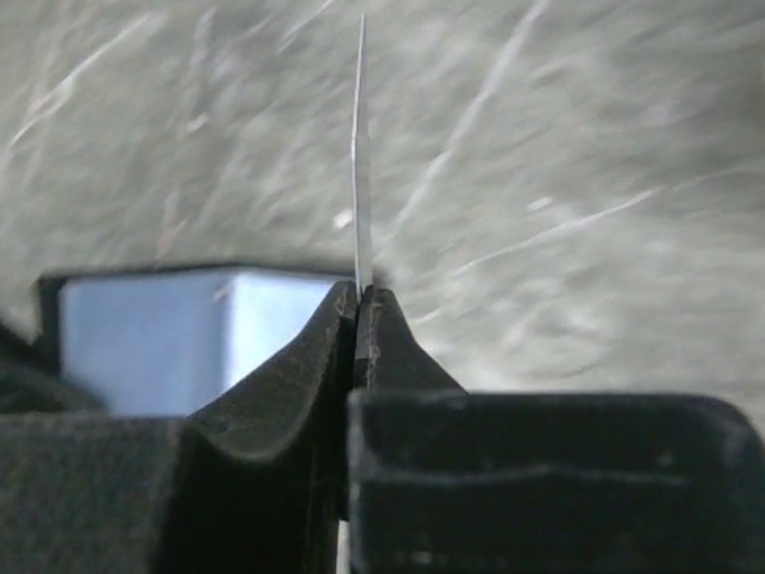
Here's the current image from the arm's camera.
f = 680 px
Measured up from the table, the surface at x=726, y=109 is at 0.0 centimetres.
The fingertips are 15.2 centimetres off the table.
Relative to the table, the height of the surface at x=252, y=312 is 1.6 centimetres.
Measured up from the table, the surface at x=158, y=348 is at 4.8 centimetres.
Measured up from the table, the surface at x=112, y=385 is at 6.7 centimetres.
